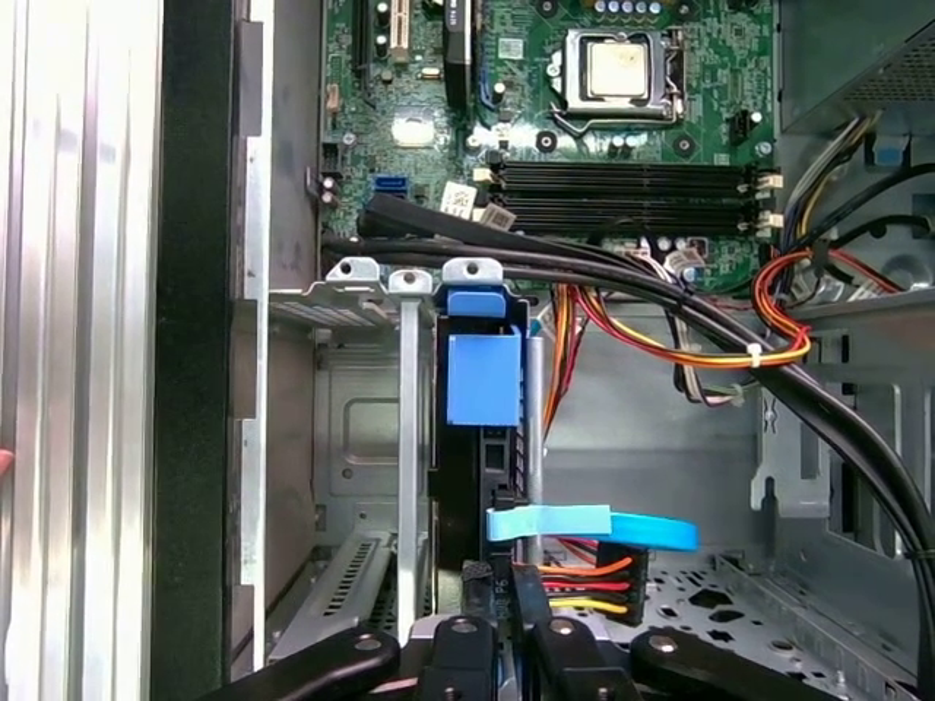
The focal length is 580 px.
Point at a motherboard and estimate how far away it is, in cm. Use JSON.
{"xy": [605, 123], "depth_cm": 30.9}
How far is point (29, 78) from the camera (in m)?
0.32
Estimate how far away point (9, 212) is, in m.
0.32
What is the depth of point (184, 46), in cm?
14.8
